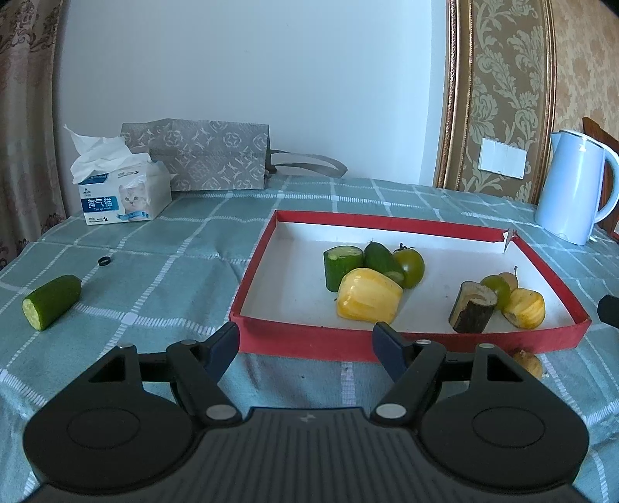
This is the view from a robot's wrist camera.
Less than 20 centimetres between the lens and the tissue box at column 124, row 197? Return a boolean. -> False
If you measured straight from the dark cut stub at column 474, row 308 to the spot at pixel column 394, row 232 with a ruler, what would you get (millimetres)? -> 158 millimetres.
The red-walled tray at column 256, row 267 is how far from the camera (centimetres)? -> 24.7 centimetres.
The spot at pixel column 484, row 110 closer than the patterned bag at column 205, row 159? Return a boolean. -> False
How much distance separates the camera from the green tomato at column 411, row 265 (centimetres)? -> 24.8 centimetres.
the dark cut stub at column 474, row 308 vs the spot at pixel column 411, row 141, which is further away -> The spot at pixel column 411, row 141.
